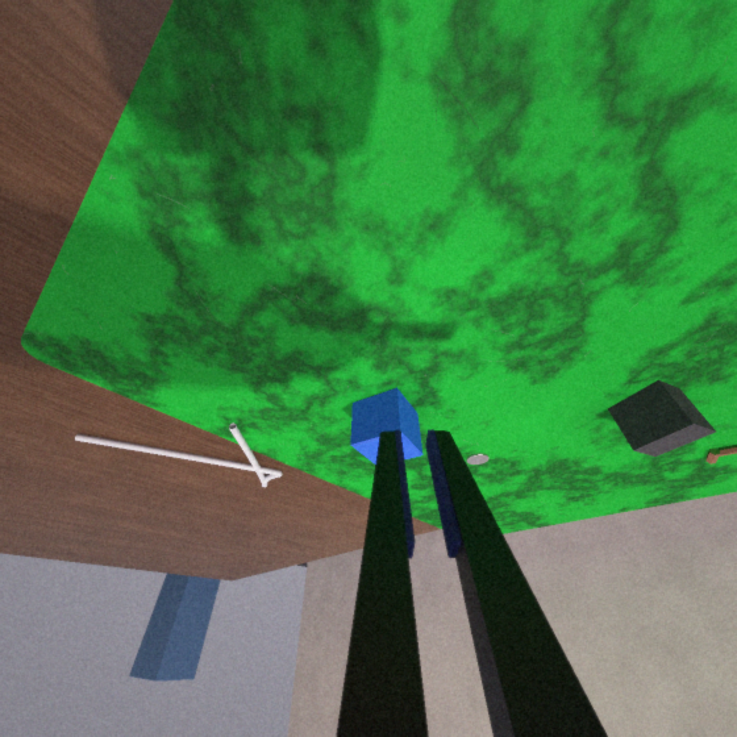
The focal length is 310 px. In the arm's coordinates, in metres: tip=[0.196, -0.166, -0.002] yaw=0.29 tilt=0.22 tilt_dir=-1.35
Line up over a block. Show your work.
Block: pixel (382, 417)
Where the gripper would land: (399, 308)
Gap right in the image ≈ -0.007 m
Gap up in the image ≈ -0.069 m
Image right, in the arm's axes = (cos(yaw), sin(yaw)) = (cos(0.29), sin(0.29)) = (0.958, 0.286)
Image up, in the arm's axes = (-sin(yaw), cos(yaw)) = (-0.286, 0.958)
Move = gap right × image right + gap up × image up = -0.007 × (0.958, 0.286) + (-0.069) × (-0.286, 0.958) = (0.013, -0.068) m
New position = tip + move = (0.196, -0.166) + (0.013, -0.068) = (0.209, -0.234) m
Distance to move = √(0.013² + (-0.068)²) = 0.069 m
Already lined up (within 0.02 m)? 0.069 ≥ 0.02, so no
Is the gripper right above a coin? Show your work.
Coin: pixel (477, 458)
Where the gripper would land: (399, 308)
Gap right in the image ≈ 0.079 m
Gap up in the image ≈ -0.162 m
Image right, in the arm's axes = (cos(yaw), sin(yaw)) = (cos(0.29), sin(0.29)) = (0.958, 0.286)
Image up, in the arm's axes = (-sin(yaw), cos(yaw)) = (-0.286, 0.958)
Move = gap right × image right + gap up × image up = 0.079 × (0.958, 0.286) + (-0.162) × (-0.286, 0.958) = (0.122, -0.133) m
New position = tip + move = (0.196, -0.166) + (0.122, -0.133) = (0.318, -0.299) m
Distance to move = √(0.122² + (-0.133)²) = 0.180 m
Lined up (within 0.02 m)? 0.180 ≥ 0.02, so no
